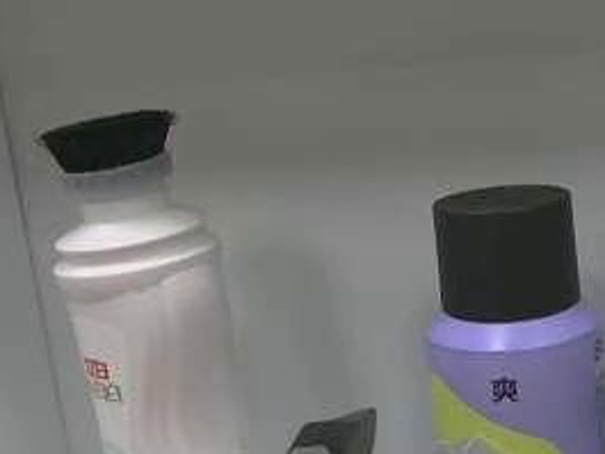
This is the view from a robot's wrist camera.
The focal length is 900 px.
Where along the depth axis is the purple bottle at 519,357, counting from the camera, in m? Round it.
about 0.19 m
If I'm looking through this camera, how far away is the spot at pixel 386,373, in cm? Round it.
about 28 cm
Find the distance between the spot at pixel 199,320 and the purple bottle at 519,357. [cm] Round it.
about 8 cm
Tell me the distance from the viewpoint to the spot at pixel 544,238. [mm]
about 193 mm
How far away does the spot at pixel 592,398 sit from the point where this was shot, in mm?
about 197 mm
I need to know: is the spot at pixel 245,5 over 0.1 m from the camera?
yes
